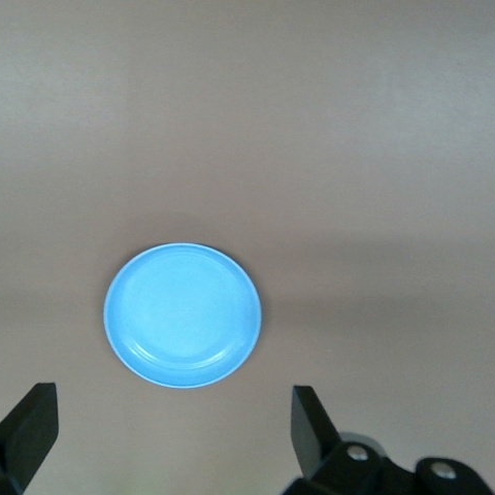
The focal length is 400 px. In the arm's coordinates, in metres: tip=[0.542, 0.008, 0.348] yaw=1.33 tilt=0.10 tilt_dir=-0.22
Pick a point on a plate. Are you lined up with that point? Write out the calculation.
Plate: at (183, 309)
Spot straight below the gripper: (192, 237)
Offset right in the picture ≈ -0.014 m
Offset up in the picture ≈ -0.095 m
Picture right, in the arm's axes = (cos(yaw), sin(yaw)) = (cos(1.33), sin(1.33)) = (0.238, 0.971)
Picture up, in the arm's axes = (-sin(yaw), cos(yaw)) = (-0.971, 0.238)
Move = offset right × picture right + offset up × picture up = -0.014 × (0.238, 0.971) + (-0.095) × (-0.971, 0.238) = (0.089, -0.036) m
Target = tip + move = (0.542, 0.008) + (0.089, -0.036) = (0.631, -0.028) m
Distance to move = √(0.089² + (-0.036)²) = 0.096 m
Lined up (within 0.02 m)? 0.096 ≥ 0.02, so no
